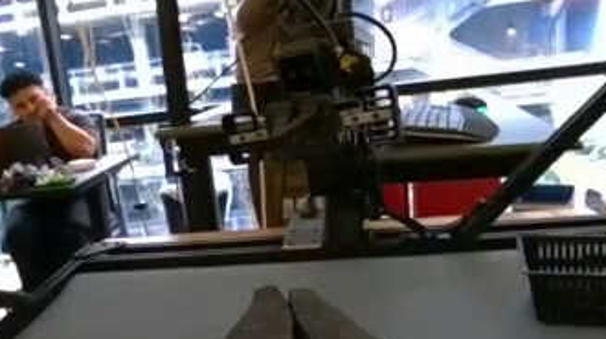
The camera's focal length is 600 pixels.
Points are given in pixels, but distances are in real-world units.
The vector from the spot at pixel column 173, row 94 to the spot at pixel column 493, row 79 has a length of 2.6 metres.
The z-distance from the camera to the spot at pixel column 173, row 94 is 1.2 metres.
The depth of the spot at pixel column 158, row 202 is 3.2 metres.
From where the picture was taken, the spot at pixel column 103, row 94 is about 3.3 metres away.
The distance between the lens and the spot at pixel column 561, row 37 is 3.5 metres.
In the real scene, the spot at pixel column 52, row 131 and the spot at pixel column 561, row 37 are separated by 2.7 metres, point to point.
